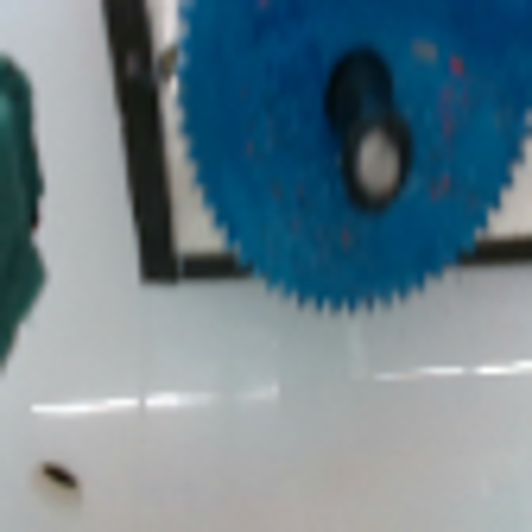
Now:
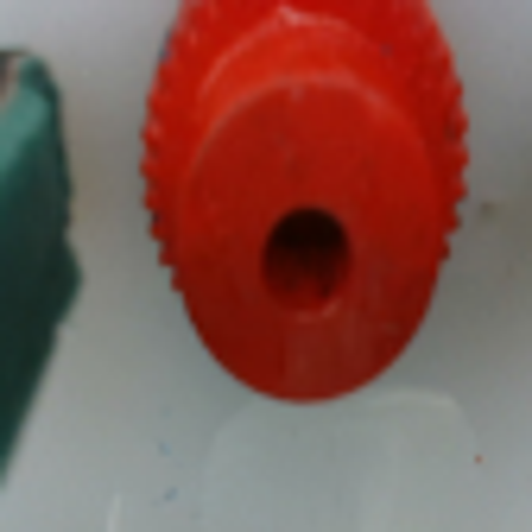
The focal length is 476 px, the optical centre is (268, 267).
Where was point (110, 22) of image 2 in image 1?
out of view
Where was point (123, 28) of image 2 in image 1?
out of view
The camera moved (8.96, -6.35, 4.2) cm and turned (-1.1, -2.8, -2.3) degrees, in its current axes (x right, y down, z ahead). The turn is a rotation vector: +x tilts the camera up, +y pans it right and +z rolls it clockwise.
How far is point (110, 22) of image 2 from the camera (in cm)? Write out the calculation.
In image 1: out of view, so can't triangulate
Depth ≈ 18.0 cm
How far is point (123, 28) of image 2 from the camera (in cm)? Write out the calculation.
In image 1: out of view, so can't triangulate
Depth ≈ 18.0 cm
